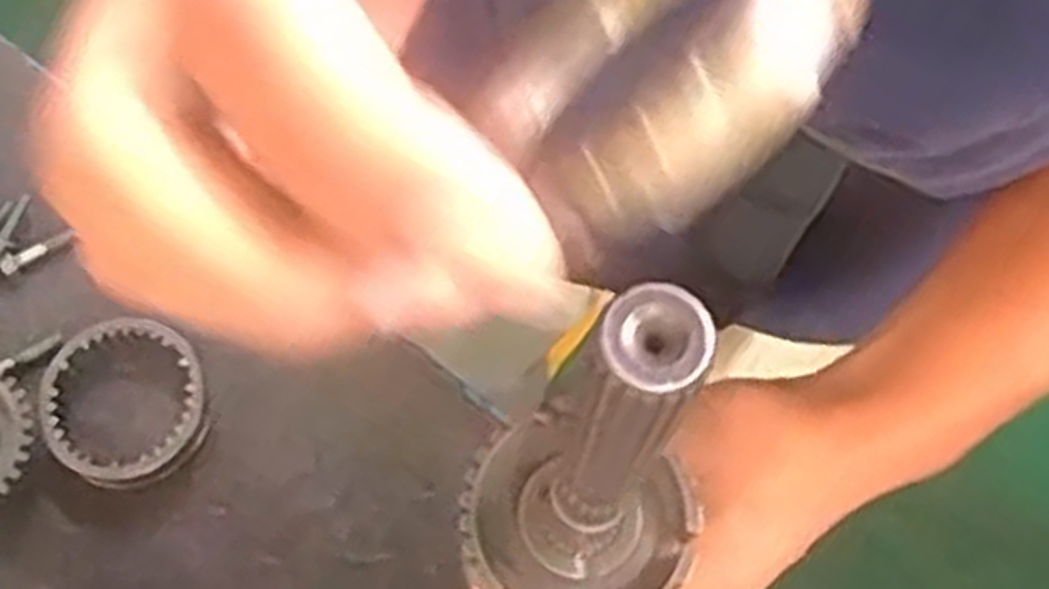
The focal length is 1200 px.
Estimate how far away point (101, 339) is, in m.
0.60
